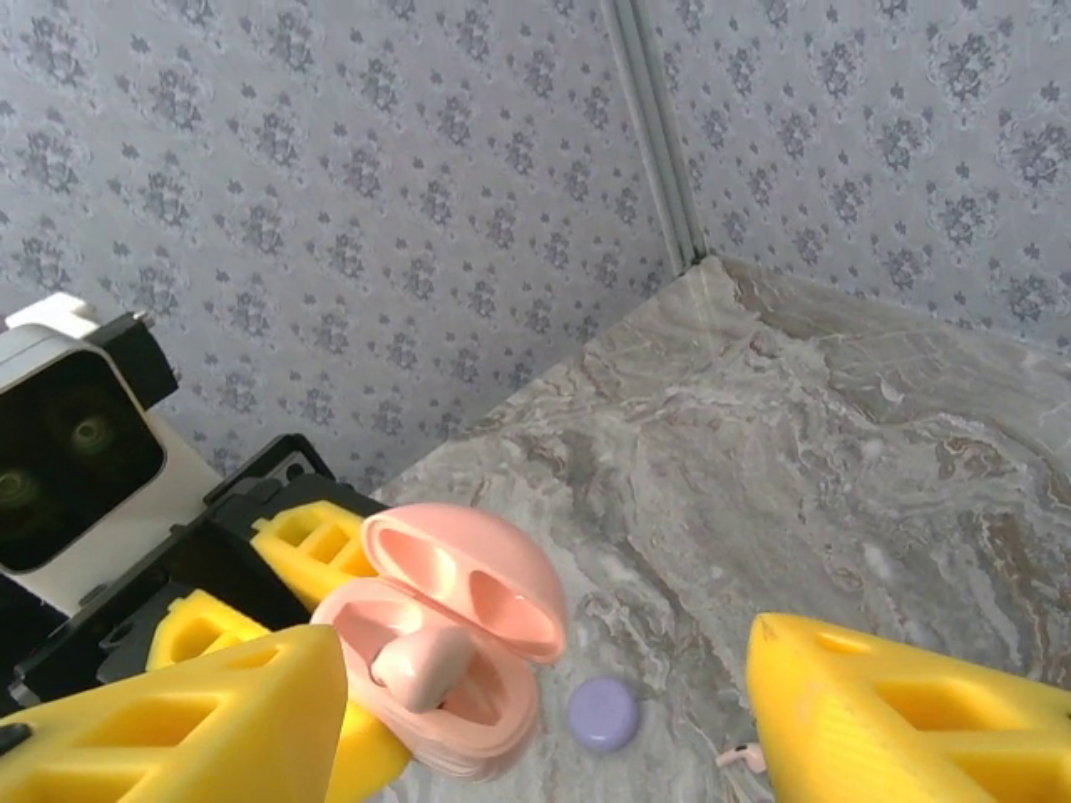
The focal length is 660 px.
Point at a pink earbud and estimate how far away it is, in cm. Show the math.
Location: (422, 664)
Opposite edges: (395, 694), (454, 628)
Size in the image = √((454 − 395)² + (694 − 628)²) = 89 px
Real size ≈ 1.5 cm
Depth = focal length × real size / size in the image = 660 × 1.5 / 89 = 11.1 cm
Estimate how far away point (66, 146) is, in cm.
54.6
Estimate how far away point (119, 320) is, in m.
0.164
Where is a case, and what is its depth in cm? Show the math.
Location: (456, 564)
Opposite edges: (391, 730), (507, 522)
Size in the image = √((507 − 391)² + (730 − 522)²) = 238 px
Real size ≈ 4.4 cm
Depth = focal length × real size / size in the image = 660 × 4.4 / 238 = 12.2 cm
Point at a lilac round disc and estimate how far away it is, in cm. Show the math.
Location: (604, 710)
Opposite edges: (569, 715), (638, 715)
Size in the image = 638 − 569 = 69 px
Real size ≈ 4.7 cm
Depth = focal length × real size / size in the image = 660 × 4.7 / 69 = 45.0 cm
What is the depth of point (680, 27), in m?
0.709
